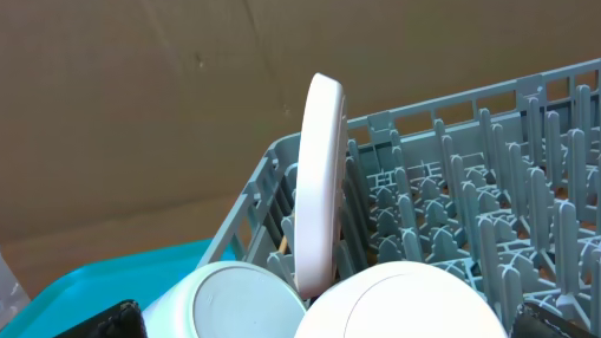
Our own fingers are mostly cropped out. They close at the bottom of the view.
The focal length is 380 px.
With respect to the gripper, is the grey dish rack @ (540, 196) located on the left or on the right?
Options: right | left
right
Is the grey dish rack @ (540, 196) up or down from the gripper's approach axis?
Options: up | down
down
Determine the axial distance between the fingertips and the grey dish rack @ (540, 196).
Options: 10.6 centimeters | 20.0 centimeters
20.0 centimeters
